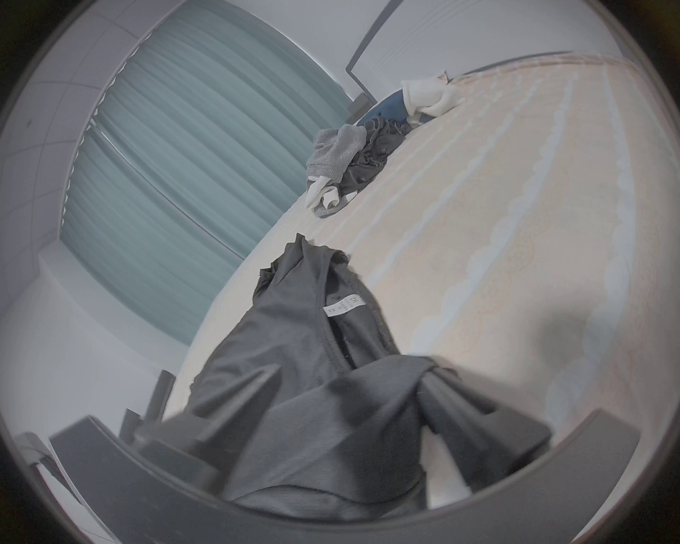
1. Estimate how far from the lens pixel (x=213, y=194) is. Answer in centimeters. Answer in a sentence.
I'd estimate 131.8 cm.
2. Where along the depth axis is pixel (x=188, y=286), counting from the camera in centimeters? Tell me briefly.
About 164.5 cm.
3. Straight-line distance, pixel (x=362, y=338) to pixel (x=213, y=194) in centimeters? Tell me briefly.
177.5 cm
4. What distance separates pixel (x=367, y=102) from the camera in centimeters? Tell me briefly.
Depth: 103.8 cm.
